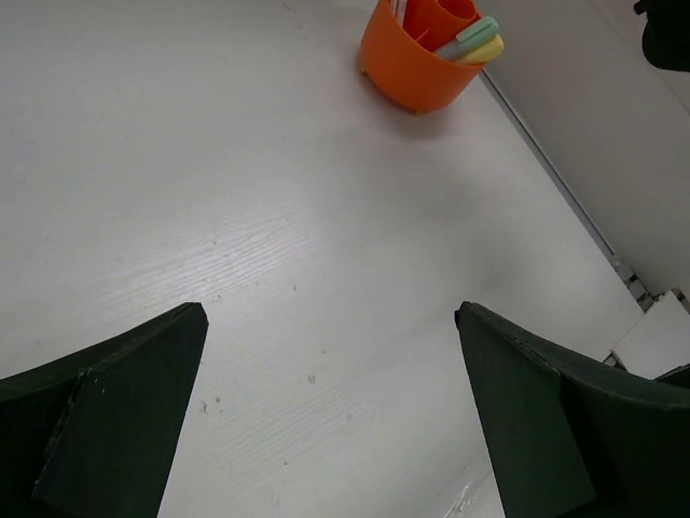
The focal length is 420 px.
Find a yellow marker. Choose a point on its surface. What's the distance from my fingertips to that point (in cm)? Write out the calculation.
Where the fingertips would meet: at (331, 311), depth ~ 14.9 cm
Yellow marker: at (490, 51), depth ~ 47.3 cm
Forward = object depth - fingertip depth = 47.3 - 14.9 = 32.4 cm
Right of the fingertips ~ 16.6 cm
Down from the fingertips ~ -25.8 cm
Total distance = sqrt(forward**2 + right**2 + down**2) = sqrt(32.4**2 + 16.6**2 + (-25.8)**2) = 44.6 cm
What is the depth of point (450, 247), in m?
0.483
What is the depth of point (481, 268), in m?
0.490
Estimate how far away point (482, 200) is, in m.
0.537
